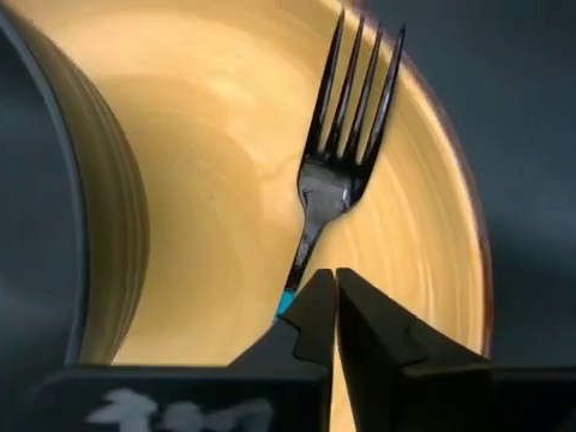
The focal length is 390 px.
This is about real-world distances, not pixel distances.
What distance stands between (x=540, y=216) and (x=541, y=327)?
0.040m

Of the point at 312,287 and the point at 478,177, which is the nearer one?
the point at 312,287

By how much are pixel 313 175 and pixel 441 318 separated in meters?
0.065

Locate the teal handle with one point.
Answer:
[286,303]

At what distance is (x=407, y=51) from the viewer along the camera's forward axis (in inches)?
5.52

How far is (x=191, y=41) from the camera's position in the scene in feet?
0.469

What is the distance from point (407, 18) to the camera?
139 millimetres

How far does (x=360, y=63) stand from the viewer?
13.0 centimetres

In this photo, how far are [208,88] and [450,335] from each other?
0.121m

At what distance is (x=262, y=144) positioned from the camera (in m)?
0.143

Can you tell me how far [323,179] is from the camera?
138 millimetres

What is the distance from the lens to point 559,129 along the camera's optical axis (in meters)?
0.133

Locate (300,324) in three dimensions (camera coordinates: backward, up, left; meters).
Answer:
(-0.071, -0.020, -0.002)

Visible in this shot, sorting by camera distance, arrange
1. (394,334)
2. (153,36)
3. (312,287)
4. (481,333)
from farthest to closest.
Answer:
(153,36), (481,333), (312,287), (394,334)

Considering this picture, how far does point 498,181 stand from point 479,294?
0.043 metres

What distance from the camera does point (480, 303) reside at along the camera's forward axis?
12.2cm

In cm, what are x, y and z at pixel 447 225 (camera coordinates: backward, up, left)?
(-12.6, -0.3, -5.2)

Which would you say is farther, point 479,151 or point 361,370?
point 479,151
